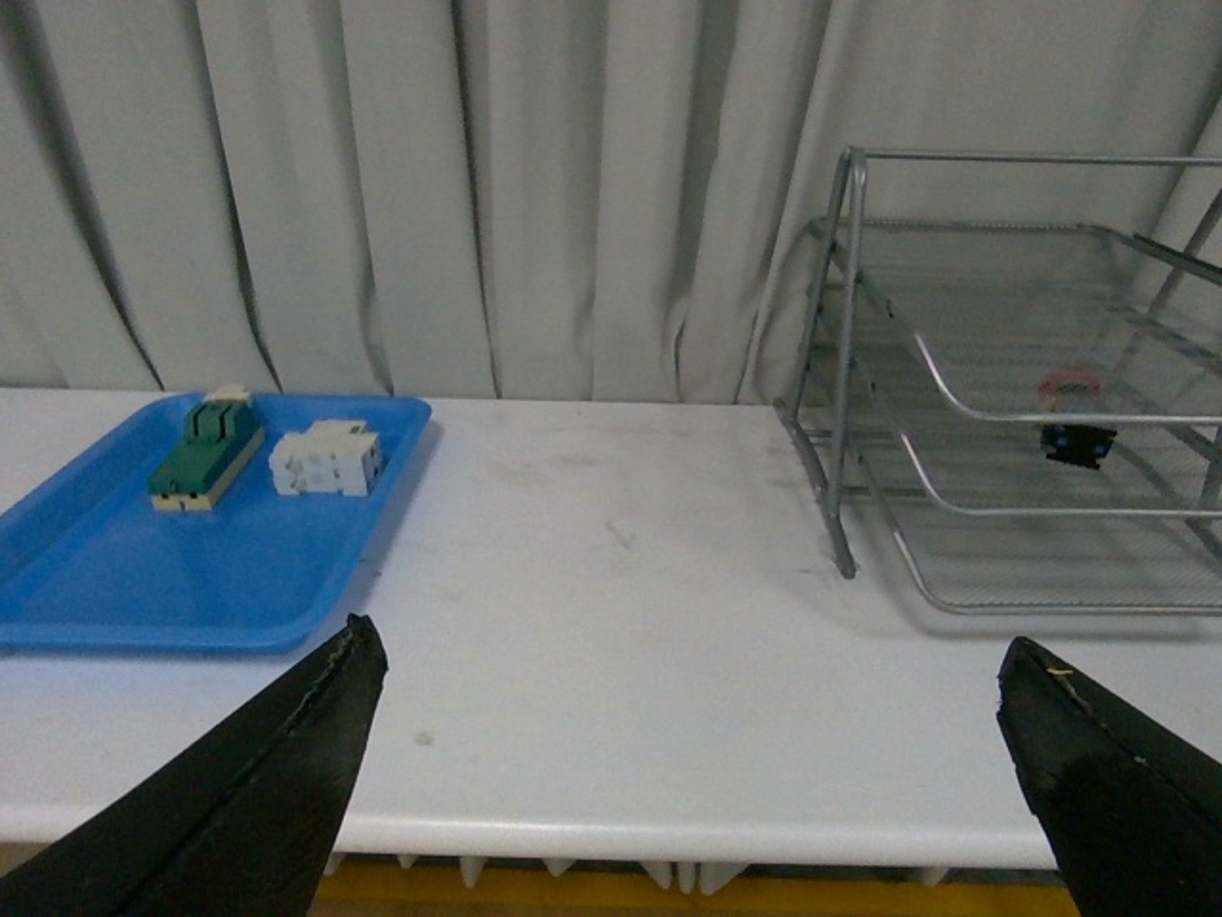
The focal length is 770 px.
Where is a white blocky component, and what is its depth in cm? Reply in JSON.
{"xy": [327, 461], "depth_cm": 58.5}
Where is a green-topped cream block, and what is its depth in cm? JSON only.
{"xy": [207, 453], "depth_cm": 59.8}
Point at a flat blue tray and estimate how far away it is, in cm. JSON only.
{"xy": [174, 526], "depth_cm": 57.3}
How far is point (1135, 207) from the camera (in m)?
0.638
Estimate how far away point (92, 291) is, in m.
0.683
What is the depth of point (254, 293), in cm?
69.3
